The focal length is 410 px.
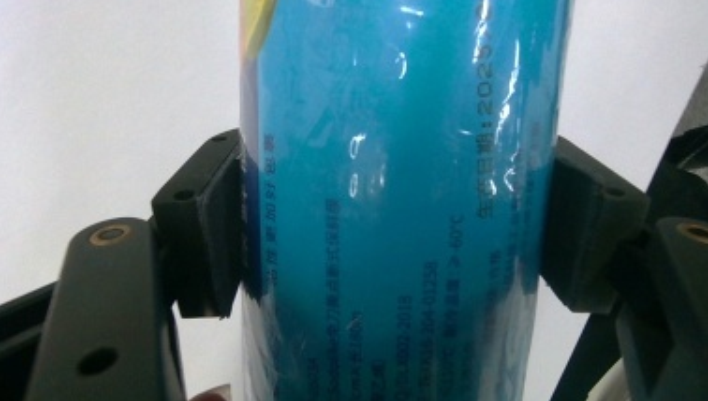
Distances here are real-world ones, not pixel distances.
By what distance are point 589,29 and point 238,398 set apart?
255mm

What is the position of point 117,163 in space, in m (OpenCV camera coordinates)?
(-0.103, -0.016, 0.178)

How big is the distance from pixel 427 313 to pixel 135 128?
0.527 ft

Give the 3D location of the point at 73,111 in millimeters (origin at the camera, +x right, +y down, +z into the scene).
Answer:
(-120, -38, 175)

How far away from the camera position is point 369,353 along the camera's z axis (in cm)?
7.3

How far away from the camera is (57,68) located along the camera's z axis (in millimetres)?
173

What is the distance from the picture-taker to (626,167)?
0.22 metres

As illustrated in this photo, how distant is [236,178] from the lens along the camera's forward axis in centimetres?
9.1

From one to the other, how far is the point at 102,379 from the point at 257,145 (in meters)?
0.04

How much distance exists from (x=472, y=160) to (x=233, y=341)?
159mm

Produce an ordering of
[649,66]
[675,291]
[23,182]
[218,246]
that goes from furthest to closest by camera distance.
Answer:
[649,66] > [23,182] > [218,246] > [675,291]

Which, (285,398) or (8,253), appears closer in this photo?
(285,398)

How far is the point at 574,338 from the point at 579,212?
0.17 metres

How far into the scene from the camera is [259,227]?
0.08m

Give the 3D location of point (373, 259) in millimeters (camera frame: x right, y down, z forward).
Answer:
(3, 10, 70)

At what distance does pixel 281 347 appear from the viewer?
0.08 metres

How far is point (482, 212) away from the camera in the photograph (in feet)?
0.23

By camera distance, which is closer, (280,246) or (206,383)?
(280,246)

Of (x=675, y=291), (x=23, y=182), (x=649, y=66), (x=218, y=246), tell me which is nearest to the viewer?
(x=675, y=291)

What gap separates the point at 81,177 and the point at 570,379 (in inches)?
10.13

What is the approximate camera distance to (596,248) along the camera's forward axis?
79mm

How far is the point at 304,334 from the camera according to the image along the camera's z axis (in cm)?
7.6
